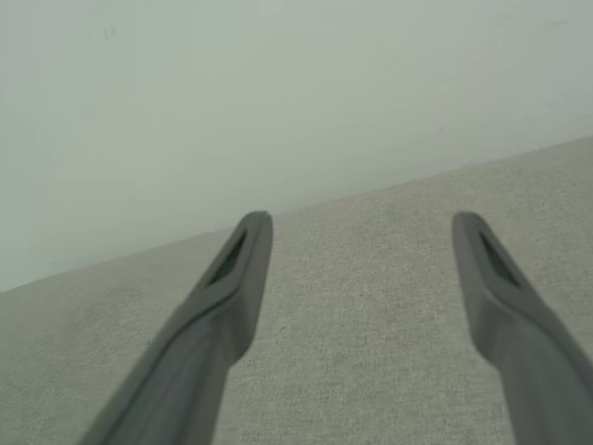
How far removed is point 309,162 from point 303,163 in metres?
0.010

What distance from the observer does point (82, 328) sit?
1.555 ft

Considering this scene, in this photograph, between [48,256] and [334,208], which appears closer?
[334,208]

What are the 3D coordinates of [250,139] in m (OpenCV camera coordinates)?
(-0.067, -0.124, 0.678)

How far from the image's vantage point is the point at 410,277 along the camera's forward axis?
32.5 centimetres

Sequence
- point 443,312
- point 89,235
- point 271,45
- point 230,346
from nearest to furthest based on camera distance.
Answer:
1. point 230,346
2. point 443,312
3. point 271,45
4. point 89,235

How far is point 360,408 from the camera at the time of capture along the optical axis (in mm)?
256

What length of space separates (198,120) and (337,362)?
48.9 cm

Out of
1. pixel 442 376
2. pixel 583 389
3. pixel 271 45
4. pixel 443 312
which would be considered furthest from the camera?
pixel 271 45

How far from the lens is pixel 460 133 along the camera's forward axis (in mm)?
598

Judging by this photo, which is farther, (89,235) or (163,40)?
(89,235)

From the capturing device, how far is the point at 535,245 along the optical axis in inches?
11.78

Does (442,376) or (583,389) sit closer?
(583,389)

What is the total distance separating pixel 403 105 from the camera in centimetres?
59.5

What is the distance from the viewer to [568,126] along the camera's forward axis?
21.91 inches

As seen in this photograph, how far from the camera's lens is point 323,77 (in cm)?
60.2

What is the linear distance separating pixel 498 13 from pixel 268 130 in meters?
0.345

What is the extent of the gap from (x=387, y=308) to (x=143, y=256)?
379 mm

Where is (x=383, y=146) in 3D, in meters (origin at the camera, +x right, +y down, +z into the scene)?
(0.124, -0.110, 0.634)

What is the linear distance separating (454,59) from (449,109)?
0.067 m

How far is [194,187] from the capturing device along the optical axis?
0.749 meters

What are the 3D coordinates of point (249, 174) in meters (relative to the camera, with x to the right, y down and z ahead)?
(-0.071, -0.075, 0.711)
